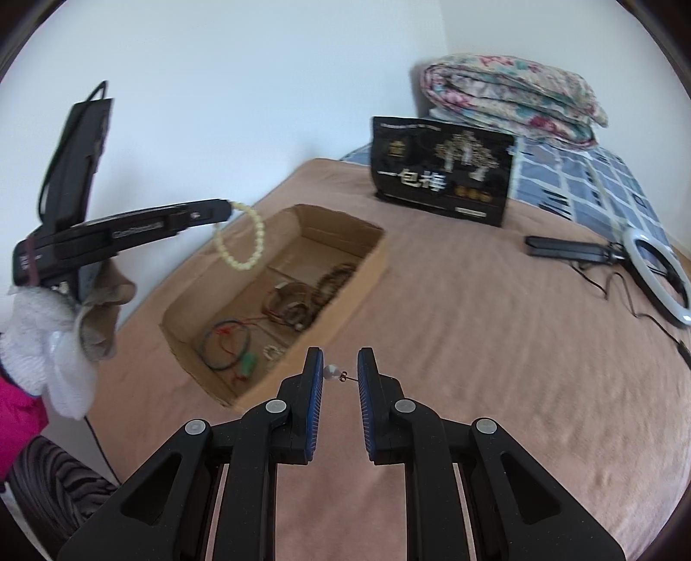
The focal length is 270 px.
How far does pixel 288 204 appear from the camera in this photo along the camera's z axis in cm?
50.7

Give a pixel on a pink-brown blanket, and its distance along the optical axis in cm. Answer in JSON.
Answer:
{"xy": [475, 345], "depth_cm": 25.0}

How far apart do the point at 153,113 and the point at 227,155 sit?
0.183 meters

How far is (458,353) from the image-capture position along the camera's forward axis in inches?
9.82

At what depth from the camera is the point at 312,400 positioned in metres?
0.083

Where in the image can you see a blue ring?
(224, 341)

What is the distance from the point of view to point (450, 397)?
0.221 metres

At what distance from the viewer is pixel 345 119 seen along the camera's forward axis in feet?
2.122

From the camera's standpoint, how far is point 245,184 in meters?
0.511

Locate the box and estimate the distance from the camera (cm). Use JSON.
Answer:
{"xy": [372, 263], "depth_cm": 29.2}

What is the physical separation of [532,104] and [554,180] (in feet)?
1.320

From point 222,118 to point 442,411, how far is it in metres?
0.579

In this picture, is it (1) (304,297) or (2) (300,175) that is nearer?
(1) (304,297)

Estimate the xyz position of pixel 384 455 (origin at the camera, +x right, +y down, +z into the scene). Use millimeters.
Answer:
(13, 50, 67)

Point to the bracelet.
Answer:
(241, 242)

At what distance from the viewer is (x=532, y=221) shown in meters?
0.356

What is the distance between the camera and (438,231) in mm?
382

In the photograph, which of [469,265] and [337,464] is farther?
[469,265]

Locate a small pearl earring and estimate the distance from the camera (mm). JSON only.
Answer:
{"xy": [332, 372], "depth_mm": 121}

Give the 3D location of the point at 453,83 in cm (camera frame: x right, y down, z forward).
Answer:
(42.2, -76.1, 70.8)

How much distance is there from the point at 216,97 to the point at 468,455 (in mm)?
581

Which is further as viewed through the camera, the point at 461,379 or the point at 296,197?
the point at 296,197
